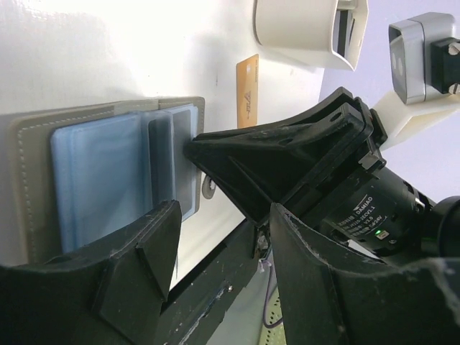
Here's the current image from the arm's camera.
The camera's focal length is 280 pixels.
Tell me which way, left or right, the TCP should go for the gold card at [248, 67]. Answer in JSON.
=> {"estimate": "right"}
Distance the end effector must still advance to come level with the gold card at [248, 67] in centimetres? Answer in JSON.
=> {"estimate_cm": 19.5}
